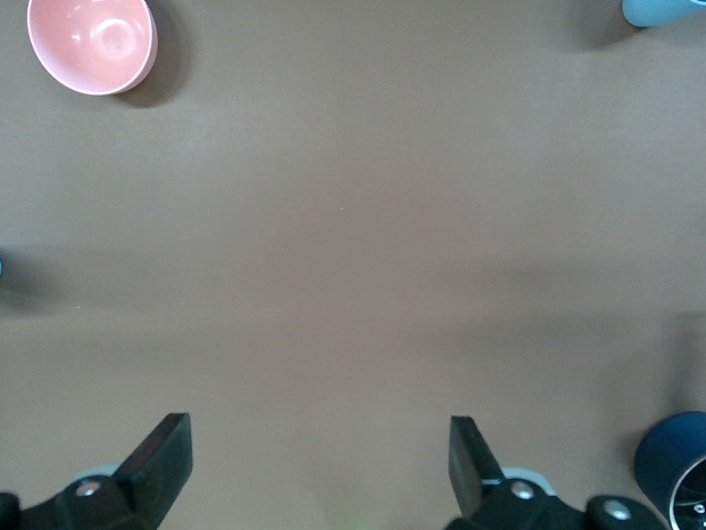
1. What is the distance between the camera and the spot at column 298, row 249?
57.8 cm.
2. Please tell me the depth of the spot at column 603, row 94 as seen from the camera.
53.2 cm.
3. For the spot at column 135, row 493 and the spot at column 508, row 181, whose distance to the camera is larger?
The spot at column 508, row 181.
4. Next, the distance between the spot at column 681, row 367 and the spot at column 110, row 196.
80.6 cm.
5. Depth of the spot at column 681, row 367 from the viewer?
60.4 cm.
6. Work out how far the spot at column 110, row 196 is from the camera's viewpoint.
56.8 cm.
